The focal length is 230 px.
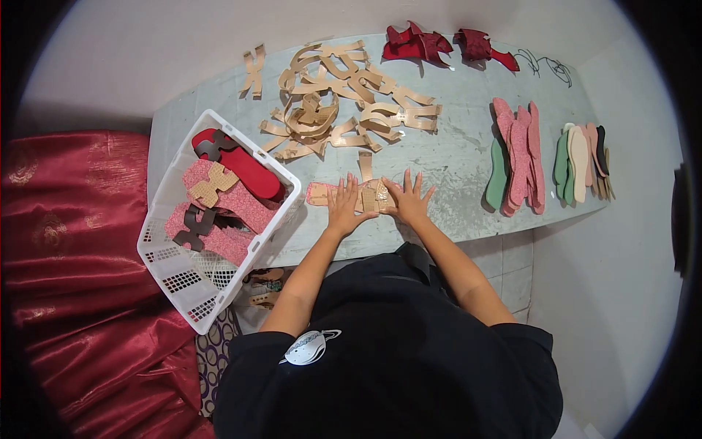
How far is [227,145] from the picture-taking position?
1.433 feet

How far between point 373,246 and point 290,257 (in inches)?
8.79

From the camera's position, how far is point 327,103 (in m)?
0.56

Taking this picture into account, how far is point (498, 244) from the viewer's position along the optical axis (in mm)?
1232

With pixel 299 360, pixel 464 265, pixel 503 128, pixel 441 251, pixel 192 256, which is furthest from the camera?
pixel 192 256

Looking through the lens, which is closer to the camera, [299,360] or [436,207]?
[299,360]

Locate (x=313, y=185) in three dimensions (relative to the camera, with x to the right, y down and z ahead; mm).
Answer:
(-81, -91, 574)

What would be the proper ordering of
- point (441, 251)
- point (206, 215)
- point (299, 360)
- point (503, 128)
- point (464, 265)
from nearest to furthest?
point (299, 360), point (464, 265), point (441, 251), point (206, 215), point (503, 128)

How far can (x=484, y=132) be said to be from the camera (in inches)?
20.86

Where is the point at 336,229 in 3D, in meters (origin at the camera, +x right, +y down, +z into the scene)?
(-0.018, 0.020, 0.507)

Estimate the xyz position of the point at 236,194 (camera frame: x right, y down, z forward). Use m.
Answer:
(-0.233, -0.055, 0.446)

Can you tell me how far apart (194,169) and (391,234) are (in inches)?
18.87

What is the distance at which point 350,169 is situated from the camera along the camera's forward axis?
0.57 m

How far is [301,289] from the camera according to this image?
0.37m

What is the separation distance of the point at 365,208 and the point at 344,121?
0.808 ft

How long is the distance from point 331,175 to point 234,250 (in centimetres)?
31.0

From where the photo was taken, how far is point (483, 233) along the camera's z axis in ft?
1.77

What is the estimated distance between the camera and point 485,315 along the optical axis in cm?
23.6

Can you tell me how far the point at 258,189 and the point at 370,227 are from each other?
11.33 inches

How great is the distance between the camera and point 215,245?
1.542 ft

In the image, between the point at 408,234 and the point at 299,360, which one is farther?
the point at 408,234

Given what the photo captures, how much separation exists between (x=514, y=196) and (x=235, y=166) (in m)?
0.68

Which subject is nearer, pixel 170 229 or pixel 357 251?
pixel 170 229
